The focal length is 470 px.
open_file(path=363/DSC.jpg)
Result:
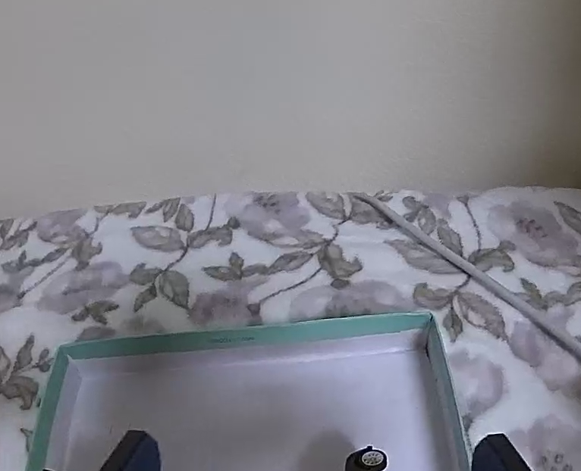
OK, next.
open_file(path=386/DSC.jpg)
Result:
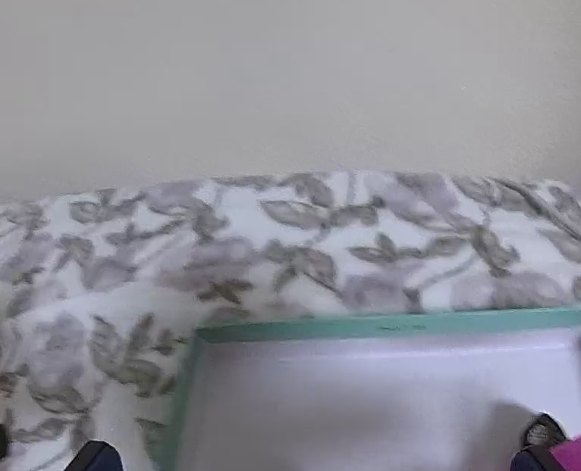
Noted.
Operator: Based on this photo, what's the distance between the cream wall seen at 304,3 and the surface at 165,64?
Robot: around 12.6 centimetres
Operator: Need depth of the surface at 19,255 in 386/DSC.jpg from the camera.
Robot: around 40.2 centimetres
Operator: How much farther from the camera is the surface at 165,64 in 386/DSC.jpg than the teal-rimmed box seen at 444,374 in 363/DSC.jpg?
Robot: 14.3 centimetres
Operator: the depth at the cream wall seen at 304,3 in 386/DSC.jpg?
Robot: around 31.0 centimetres
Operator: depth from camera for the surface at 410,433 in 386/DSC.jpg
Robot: around 20.7 centimetres
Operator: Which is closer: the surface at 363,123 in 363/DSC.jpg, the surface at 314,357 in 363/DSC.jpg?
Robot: the surface at 314,357 in 363/DSC.jpg
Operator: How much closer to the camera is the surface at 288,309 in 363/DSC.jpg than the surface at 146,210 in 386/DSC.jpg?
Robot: 10.1 centimetres
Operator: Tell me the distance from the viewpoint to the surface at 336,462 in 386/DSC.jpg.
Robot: around 20.5 centimetres
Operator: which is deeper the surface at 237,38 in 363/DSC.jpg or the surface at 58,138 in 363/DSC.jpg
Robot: the surface at 58,138 in 363/DSC.jpg
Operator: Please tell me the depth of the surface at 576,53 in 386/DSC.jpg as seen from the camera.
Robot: around 27.9 centimetres
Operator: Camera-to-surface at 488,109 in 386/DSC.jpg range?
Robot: around 32.8 centimetres
